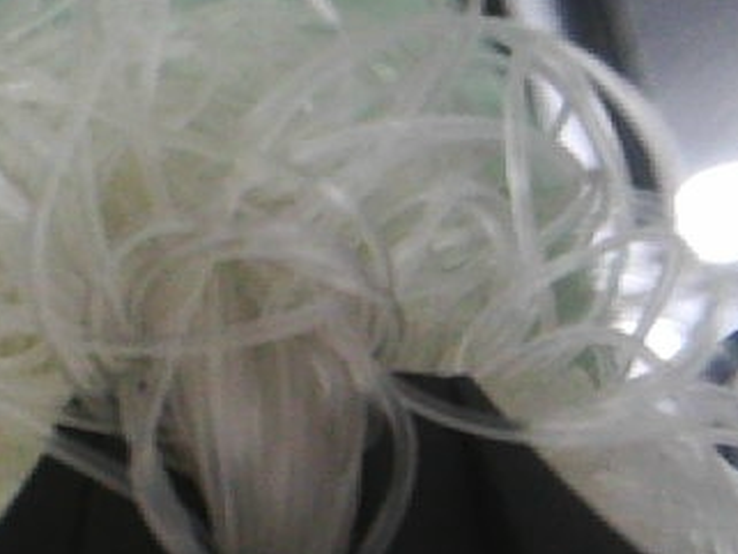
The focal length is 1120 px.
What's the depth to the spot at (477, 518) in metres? 0.092 metres.
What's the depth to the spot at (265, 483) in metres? 0.097 metres.
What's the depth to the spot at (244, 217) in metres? 0.125 metres.
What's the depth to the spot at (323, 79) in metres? 0.153 metres.
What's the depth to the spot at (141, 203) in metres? 0.130 metres.
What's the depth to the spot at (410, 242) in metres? 0.142 metres.
